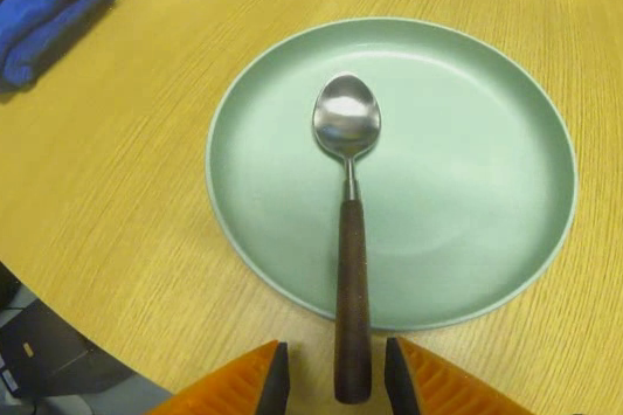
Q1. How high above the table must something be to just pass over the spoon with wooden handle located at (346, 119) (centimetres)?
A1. 4.3

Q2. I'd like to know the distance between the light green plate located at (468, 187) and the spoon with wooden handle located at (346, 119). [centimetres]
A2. 7.8

